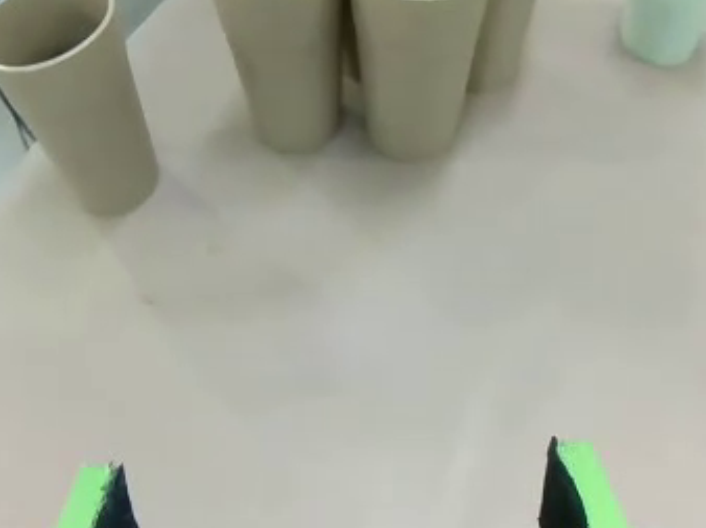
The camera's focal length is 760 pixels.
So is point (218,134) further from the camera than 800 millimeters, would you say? Nope
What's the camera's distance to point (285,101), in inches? ~19.4 inches
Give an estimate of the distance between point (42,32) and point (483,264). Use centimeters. ~32.3 centimeters
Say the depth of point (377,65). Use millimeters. ~460 millimeters
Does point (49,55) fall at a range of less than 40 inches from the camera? Yep
